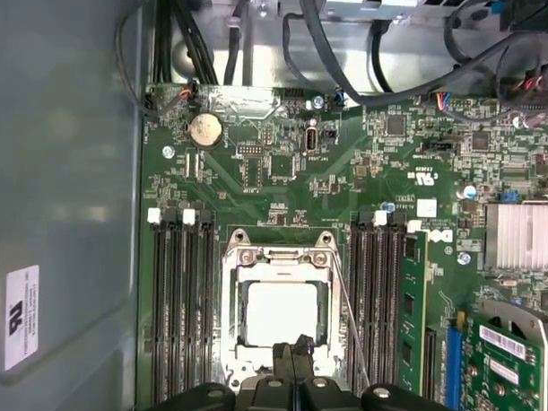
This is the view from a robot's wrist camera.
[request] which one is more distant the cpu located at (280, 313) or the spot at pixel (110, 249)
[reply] The cpu located at (280, 313)
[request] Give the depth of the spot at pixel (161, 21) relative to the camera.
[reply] 24.2 centimeters
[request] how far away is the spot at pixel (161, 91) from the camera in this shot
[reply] 22.6 centimeters
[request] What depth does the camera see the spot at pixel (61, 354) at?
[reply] 13.6 centimeters
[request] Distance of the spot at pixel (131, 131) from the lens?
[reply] 21.2 centimeters
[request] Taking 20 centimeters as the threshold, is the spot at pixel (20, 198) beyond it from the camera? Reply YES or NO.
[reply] NO
